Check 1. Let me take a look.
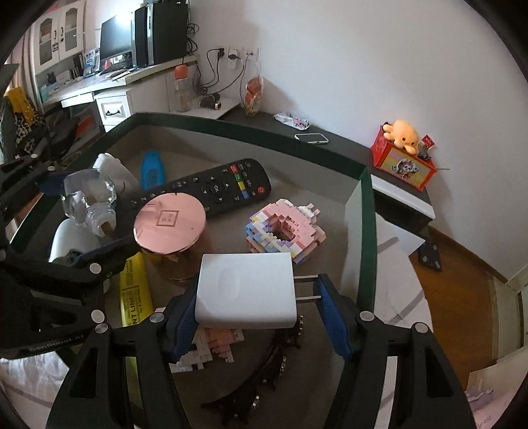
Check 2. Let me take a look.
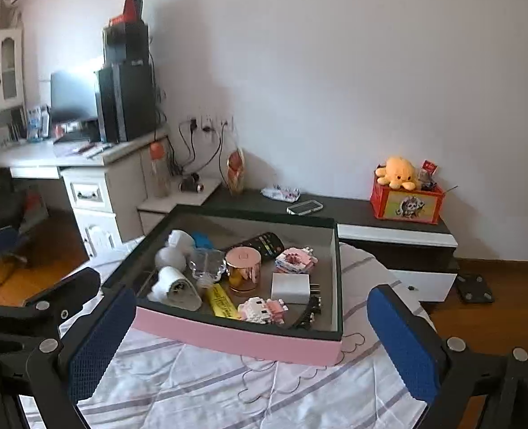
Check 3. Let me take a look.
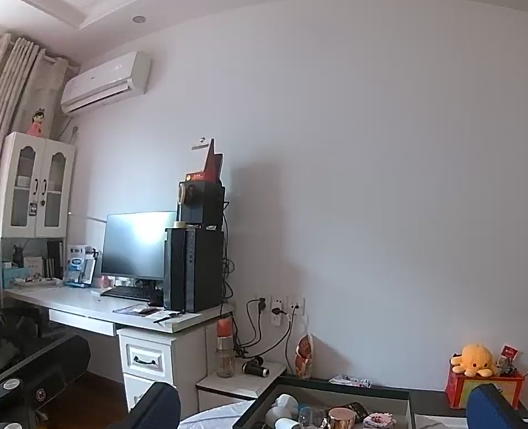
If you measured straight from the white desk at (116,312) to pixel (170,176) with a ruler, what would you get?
approx. 86.5 cm
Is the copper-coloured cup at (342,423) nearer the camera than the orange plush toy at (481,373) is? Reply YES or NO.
YES
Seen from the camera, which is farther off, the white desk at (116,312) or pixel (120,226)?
pixel (120,226)
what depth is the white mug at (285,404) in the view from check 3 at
approx. 52.7 cm
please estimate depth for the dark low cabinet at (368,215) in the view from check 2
approx. 121.3 cm
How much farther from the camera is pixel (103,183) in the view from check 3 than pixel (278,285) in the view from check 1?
207.2 cm
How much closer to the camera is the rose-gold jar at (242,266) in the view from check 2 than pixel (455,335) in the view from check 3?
97.2 cm
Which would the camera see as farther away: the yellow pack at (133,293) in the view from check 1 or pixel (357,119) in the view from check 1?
pixel (357,119) in the view from check 1
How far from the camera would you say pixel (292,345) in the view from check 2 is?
approx. 25.3 cm
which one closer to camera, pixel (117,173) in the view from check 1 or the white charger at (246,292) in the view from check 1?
the white charger at (246,292) in the view from check 1
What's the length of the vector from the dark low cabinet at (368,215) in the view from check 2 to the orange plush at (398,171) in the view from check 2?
approx. 24.6 cm
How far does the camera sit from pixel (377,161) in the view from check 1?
approx. 82.3 cm
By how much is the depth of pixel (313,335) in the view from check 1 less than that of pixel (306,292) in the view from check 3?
145.3 cm
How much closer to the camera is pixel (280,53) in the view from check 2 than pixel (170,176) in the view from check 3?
82.9 cm
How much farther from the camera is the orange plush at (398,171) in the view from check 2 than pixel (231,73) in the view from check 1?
20.4 cm
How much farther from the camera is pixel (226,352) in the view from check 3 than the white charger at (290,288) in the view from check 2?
105.9 cm
